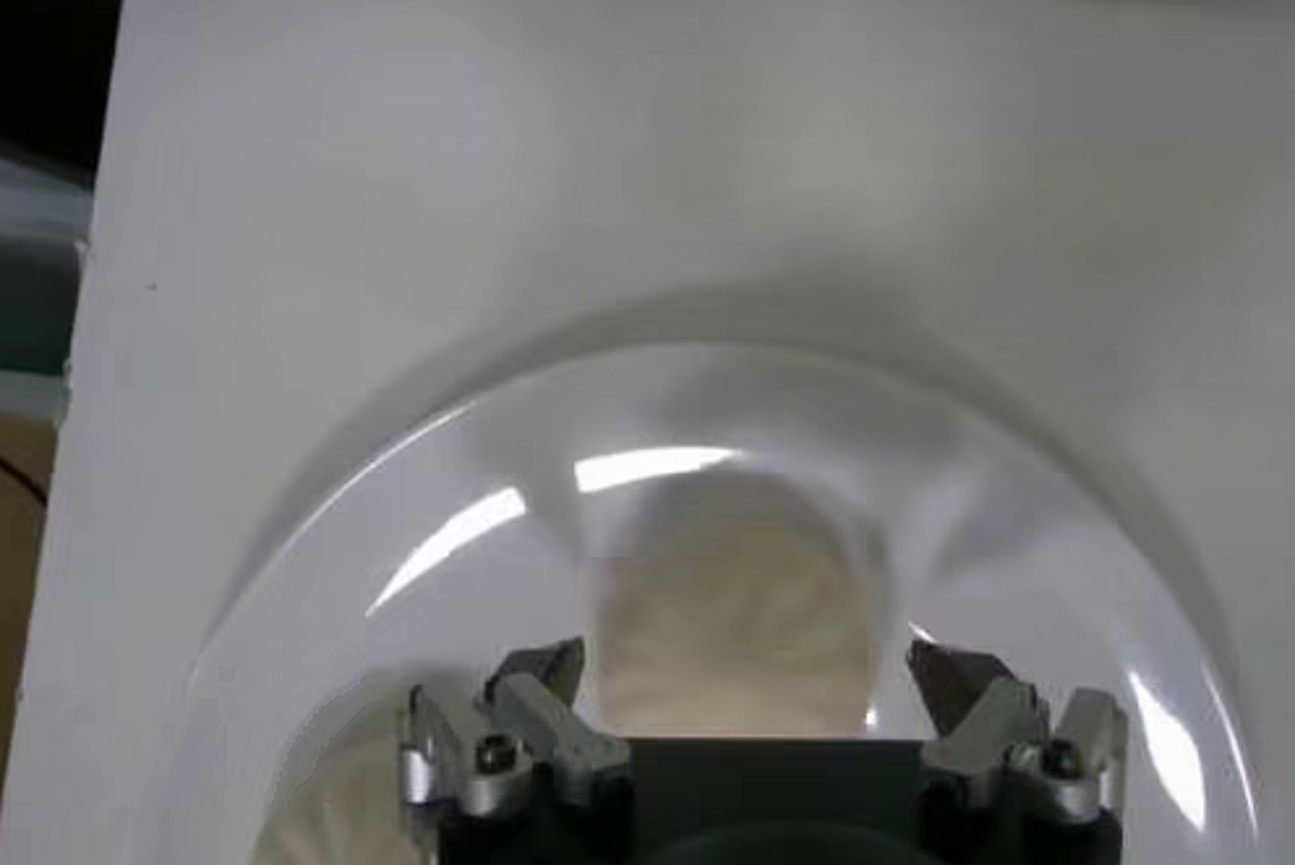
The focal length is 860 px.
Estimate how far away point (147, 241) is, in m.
0.267
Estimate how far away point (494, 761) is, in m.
0.147
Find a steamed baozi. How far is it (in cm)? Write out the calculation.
Location: (729, 607)
Endpoints: (609, 604), (875, 604)
Size in pixels = 875 - 609 = 266 px
Real size: about 8.0 cm
Distance = focal length * real size / size in pixels = 860 * 8.0 / 266 = 25.9 cm
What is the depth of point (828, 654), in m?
0.258
